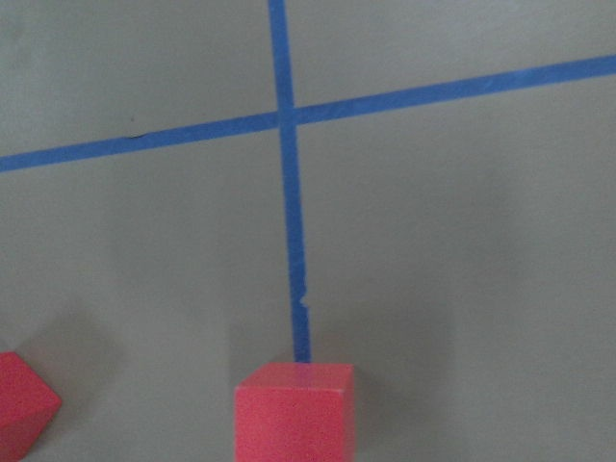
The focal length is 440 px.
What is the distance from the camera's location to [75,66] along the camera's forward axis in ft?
0.937

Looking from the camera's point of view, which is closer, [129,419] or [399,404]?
[399,404]

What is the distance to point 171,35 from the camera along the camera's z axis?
27.4 cm

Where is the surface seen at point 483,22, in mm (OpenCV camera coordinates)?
(94, -111, 238)

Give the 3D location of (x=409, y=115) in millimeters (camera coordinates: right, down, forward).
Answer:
(55, -63, 243)

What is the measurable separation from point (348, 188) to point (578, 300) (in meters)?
0.130

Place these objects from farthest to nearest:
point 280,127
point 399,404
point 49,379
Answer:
point 49,379 → point 280,127 → point 399,404

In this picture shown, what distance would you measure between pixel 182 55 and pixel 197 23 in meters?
0.021

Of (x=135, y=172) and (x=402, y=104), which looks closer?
(x=402, y=104)

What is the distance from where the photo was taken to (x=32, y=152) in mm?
288

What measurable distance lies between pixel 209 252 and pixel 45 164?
0.417ft

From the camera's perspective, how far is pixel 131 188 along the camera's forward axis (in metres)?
0.273

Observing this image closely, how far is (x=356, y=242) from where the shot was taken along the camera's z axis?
245 mm

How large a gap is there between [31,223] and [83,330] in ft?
0.256

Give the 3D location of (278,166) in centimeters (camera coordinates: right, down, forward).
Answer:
(-1.7, -3.6, 25.6)

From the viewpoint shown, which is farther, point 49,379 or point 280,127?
point 49,379

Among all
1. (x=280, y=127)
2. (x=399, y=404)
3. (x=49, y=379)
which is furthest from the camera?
(x=49, y=379)

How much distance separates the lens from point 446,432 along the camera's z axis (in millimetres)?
230

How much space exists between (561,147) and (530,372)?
0.116 meters

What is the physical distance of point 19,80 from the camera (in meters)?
0.293

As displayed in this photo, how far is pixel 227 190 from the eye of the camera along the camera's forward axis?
0.261 meters

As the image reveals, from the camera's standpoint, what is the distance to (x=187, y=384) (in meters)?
0.259
